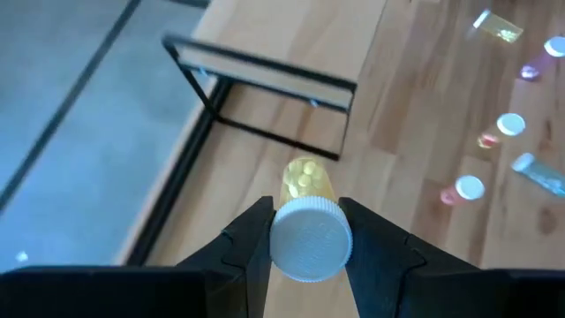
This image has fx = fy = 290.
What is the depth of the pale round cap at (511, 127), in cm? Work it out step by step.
Real size ≈ 2.7 cm
Edges: (511, 113), (511, 135)
Size in pixels = 135 − 113 = 22 px
Distance from the camera = focal length × real size ÷ size in pixels = 290 × 2.7 ÷ 22 = 35.6 cm
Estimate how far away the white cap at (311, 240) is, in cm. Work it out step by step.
Real size ≈ 2.6 cm
Edges: (311, 196), (311, 281)
Size in pixels = 281 − 196 = 85 px
Distance from the camera = focal length × real size ÷ size in pixels = 290 × 2.6 ÷ 85 = 8.9 cm
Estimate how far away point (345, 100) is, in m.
0.272
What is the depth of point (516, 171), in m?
0.376
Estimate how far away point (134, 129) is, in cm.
145.5
